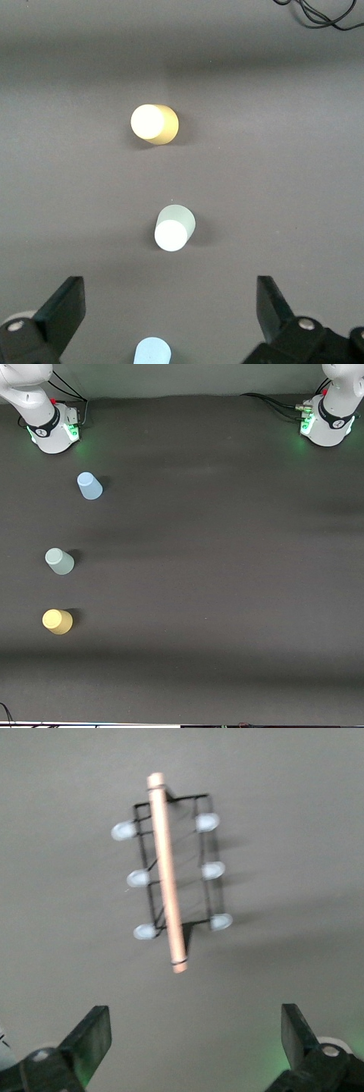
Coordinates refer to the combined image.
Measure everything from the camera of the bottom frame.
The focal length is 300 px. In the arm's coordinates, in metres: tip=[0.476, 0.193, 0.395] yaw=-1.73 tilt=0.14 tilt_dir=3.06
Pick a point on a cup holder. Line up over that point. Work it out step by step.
Cup holder: at (166, 873)
Where the gripper would land: (207, 898)
Gap right in the image ≈ -0.047 m
Gap up in the image ≈ 0.064 m
Image right, in the arm's axes = (cos(yaw), sin(yaw)) = (cos(-1.73), sin(-1.73)) = (-0.159, -0.987)
Image up, in the arm's axes = (-sin(yaw), cos(yaw)) = (0.987, -0.159)
Move = gap right × image right + gap up × image up = -0.047 × (-0.159, -0.987) + 0.064 × (0.987, -0.159) = (0.071, 0.036) m
Goal = tip + move = (0.476, 0.193) + (0.071, 0.036) = (0.547, 0.229) m
Length of the move = √(0.071² + 0.036²) = 0.080 m
Lined up before moving (within 0.02 m)? 0.080 ≥ 0.02, so no
